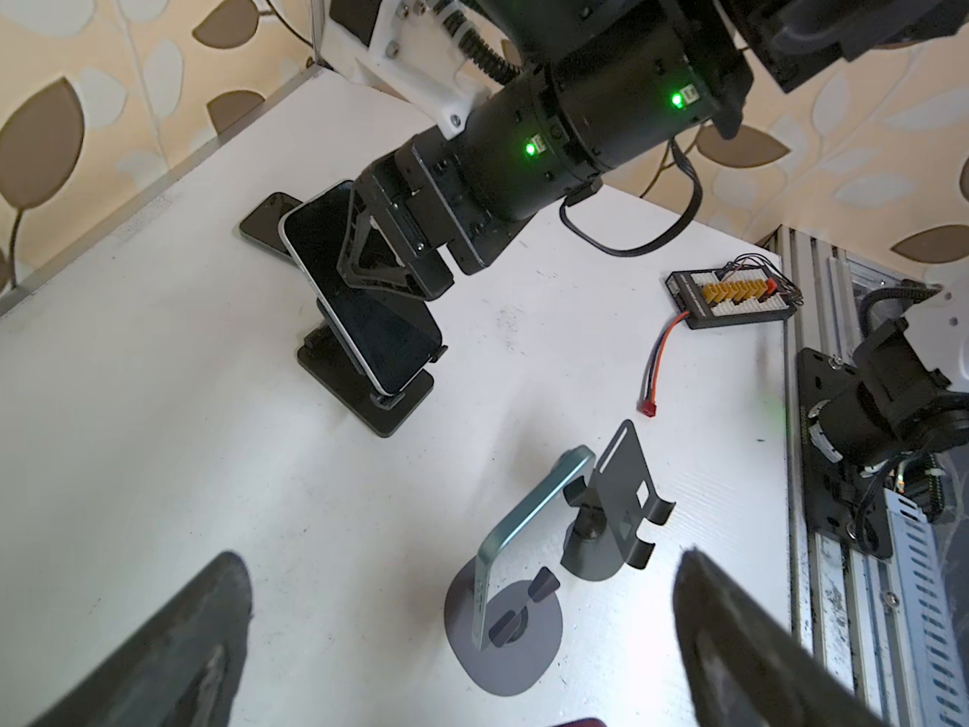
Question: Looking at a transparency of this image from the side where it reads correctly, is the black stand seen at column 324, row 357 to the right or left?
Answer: left

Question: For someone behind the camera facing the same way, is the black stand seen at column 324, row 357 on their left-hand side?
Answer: yes

